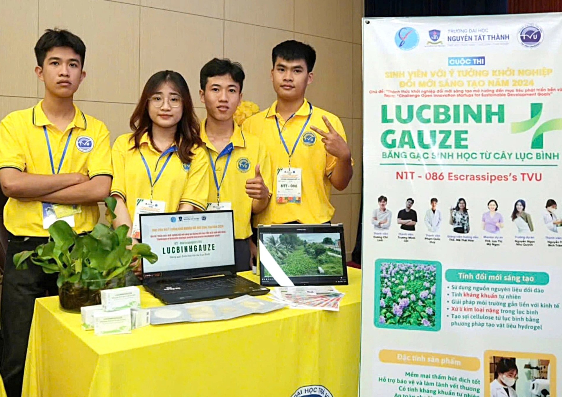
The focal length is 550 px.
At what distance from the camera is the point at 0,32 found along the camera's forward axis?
3.29 metres

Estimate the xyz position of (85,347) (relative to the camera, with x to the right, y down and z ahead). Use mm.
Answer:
(-525, 402, 1481)

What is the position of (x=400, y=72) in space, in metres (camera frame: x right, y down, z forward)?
(0.41, -0.43, 1.89)

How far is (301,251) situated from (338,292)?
0.72 feet

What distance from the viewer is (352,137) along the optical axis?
17.0ft

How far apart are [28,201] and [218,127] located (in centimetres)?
94

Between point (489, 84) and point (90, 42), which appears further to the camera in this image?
point (90, 42)

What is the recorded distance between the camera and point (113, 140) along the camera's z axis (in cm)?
383

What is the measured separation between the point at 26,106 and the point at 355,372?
2.63 meters

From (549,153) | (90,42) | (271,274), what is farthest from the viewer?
(90,42)

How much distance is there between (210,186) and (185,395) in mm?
1278

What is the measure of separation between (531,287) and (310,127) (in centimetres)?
126

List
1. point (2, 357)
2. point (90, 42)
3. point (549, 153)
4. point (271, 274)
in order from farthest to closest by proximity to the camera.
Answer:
point (90, 42) > point (2, 357) > point (271, 274) > point (549, 153)

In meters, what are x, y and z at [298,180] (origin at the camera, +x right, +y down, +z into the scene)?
(0.09, -0.09, 2.79)

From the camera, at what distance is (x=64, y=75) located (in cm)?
249

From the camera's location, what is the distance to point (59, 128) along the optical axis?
2557 mm

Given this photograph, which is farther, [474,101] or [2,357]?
[2,357]

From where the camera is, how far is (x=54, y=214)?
8.10ft

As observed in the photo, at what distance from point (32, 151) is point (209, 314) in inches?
51.9

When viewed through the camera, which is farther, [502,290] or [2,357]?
[2,357]

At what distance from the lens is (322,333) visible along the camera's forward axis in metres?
1.88

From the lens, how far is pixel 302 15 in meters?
4.73

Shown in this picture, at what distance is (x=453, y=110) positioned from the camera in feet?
6.09
